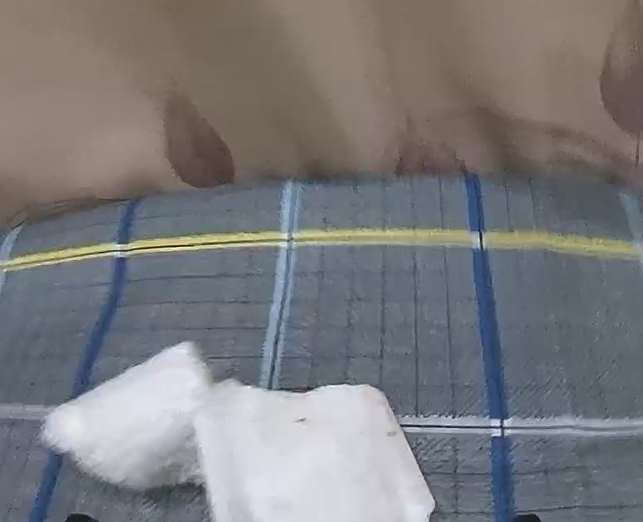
Prompt: The plaid bedsheet seen at <638, 345> from the folded white cloth seen at <315, 490>, distance in cm? Answer in JSON.
Response: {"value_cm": 17.8}

Prompt: The point at <12, 282> from the point at <147, 181>, distance in cm? Answer in JSON.
Response: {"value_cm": 11.6}

Prompt: The point at <121, 50> from the point at <616, 167>, distance in cm? Answer in JSON.
Response: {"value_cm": 30.7}

